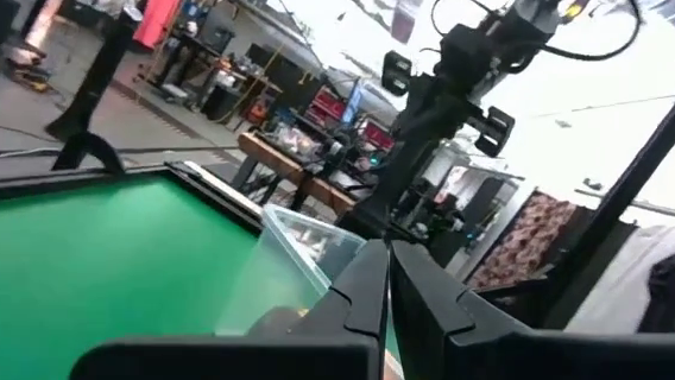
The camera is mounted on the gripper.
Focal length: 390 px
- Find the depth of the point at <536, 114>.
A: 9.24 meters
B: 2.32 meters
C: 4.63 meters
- C
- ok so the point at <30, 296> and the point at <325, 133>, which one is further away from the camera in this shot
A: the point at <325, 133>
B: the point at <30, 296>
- A
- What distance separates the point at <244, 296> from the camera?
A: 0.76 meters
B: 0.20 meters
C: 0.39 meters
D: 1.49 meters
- C
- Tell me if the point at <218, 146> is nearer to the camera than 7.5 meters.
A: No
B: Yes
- B
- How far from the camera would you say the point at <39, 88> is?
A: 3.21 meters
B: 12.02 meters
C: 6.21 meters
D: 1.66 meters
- A
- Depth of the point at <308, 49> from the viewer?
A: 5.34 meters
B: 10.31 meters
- A
